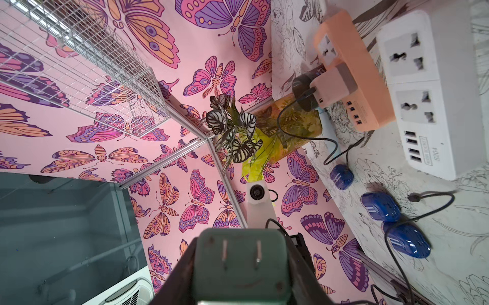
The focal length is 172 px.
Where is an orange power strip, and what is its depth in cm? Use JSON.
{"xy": [358, 65], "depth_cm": 22.9}
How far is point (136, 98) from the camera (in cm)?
53.6
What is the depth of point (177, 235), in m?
0.89
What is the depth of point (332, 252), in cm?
73.5
